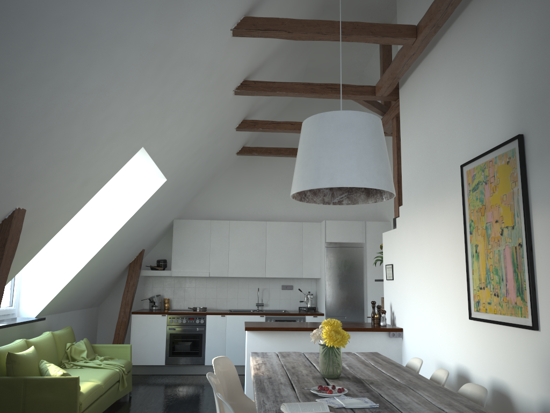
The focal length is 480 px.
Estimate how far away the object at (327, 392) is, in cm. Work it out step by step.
Endpoints: (310, 391), (347, 389)
Real span ≈ 20.0 cm
Span in the image = sqrt((347 - 310)^2 + (391 - 389)^2) = 37 px
Depth = focal length * real span / span in the image = 480 * 20.0 / 37 = 259.5 cm
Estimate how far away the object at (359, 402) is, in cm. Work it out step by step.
Endpoints: (337, 400), (378, 404)
Real span ≈ 20.4 cm
Span in the image = sqrt((378 - 337)^2 + (404 - 400)^2) = 41 px
Depth = focal length * real span / span in the image = 480 * 20.4 / 41 = 238.8 cm
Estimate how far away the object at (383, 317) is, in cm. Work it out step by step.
Endpoints: (383, 308), (383, 325)
Real span ≈ 19.9 cm
Span in the image = 325 - 308 = 17 px
Depth = focal length * real span / span in the image = 480 * 19.9 / 17 = 561.9 cm
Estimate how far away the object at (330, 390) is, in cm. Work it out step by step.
Endpoints: (315, 390), (345, 389)
Real span ≈ 16.2 cm
Span in the image = sqrt((345 - 315)^2 + (390 - 389)^2) = 30 px
Depth = focal length * real span / span in the image = 480 * 16.2 / 30 = 259.2 cm
